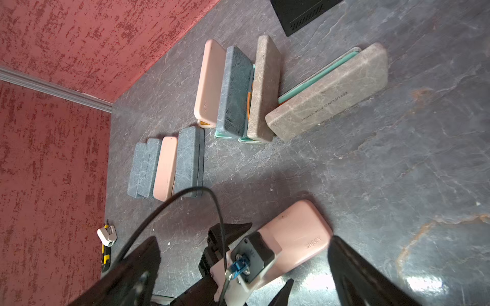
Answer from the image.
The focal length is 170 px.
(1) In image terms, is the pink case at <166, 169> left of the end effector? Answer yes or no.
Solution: Yes
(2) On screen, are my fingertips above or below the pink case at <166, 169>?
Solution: Below
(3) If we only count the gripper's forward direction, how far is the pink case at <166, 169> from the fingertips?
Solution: About 331 mm
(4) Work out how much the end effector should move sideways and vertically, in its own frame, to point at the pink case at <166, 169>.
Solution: Left 210 mm / down 163 mm
